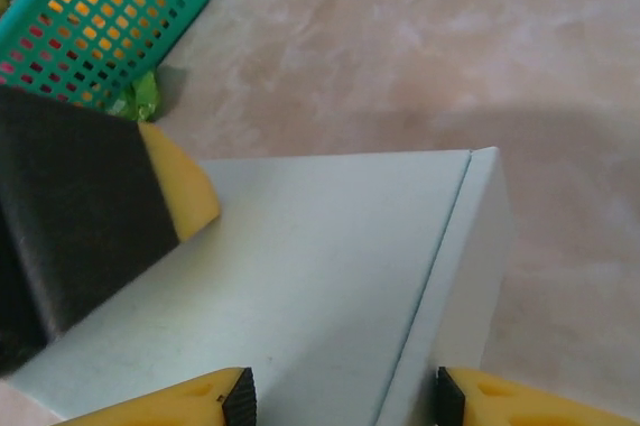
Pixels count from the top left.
Operator: Does the green packet seen at (137,103) lie to the right of the gripper in the frame?
Robot: no
Operator: In this gripper-camera shot, is the basket seen at (102,14) positioned within 800 mm of the fingertips, measured point to point?
Robot: yes
Operator: Which way, up or down in the image, would the green packet seen at (137,103) have to slide to end up at the basket seen at (102,14)?
Robot: up
